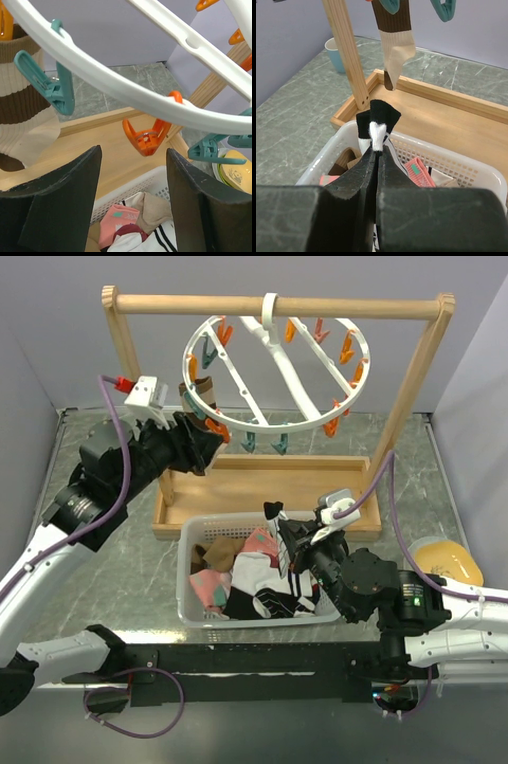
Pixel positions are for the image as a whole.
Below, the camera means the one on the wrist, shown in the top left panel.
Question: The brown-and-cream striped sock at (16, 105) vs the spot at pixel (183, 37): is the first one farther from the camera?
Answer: Yes.

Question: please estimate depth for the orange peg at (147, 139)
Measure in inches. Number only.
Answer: 5.6

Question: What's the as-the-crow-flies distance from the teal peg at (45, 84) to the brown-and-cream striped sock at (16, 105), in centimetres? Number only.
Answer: 11.4

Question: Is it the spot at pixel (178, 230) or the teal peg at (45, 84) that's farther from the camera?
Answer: teal peg at (45, 84)

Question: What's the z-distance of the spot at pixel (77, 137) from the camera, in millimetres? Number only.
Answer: 576

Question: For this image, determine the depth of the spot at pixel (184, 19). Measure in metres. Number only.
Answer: 0.760

